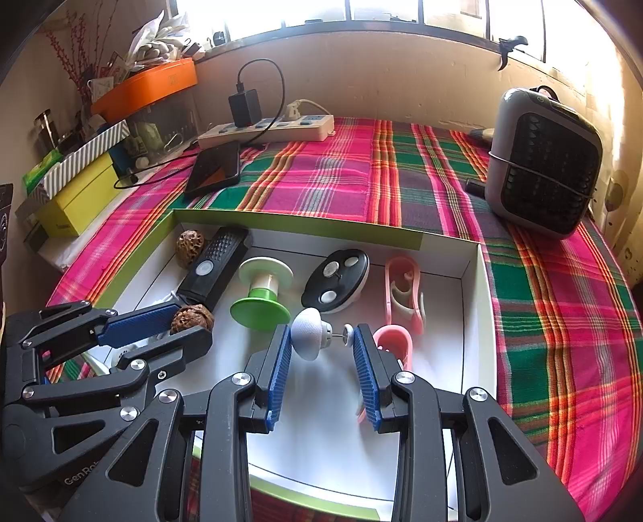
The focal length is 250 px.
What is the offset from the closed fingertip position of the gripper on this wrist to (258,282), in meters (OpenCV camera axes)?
(-0.035, -0.030, 0.007)

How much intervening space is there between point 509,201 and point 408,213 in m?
0.10

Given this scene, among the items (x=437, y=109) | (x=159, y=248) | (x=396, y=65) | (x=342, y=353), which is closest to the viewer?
(x=342, y=353)

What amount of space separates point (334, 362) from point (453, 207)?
0.18 metres

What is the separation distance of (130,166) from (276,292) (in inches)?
22.22

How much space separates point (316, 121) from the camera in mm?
339

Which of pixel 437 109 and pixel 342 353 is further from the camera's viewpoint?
pixel 437 109

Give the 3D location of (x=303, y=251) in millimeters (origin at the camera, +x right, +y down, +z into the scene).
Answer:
(-12, -13, 175)

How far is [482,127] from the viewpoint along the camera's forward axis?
0.36 meters

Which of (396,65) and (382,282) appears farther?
(396,65)

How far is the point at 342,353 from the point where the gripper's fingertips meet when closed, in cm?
1.5

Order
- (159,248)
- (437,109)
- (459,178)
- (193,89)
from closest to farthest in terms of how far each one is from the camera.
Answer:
(159,248) < (459,178) < (437,109) < (193,89)

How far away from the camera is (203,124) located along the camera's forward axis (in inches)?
19.71

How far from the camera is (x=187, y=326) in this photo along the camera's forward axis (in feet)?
0.40

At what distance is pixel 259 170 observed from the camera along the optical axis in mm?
288

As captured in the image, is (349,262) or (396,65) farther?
(396,65)

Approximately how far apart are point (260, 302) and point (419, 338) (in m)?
0.09

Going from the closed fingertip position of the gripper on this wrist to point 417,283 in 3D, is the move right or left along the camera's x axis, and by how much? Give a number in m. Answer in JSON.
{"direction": "right", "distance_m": 0.055}

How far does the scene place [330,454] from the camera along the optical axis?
0.10 m

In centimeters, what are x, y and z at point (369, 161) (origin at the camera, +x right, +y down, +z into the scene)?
(6.1, -13.3, 27.9)

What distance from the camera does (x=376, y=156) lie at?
290 mm

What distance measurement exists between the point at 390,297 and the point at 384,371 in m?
0.06

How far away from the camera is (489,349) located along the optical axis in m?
0.09

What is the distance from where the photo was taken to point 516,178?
15.3 centimetres

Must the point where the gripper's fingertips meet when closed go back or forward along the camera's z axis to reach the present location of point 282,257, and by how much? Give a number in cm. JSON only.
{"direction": "forward", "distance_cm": 5.1}

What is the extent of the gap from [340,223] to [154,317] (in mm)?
128

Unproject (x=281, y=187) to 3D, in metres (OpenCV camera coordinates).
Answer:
(-0.040, -0.087, 0.249)
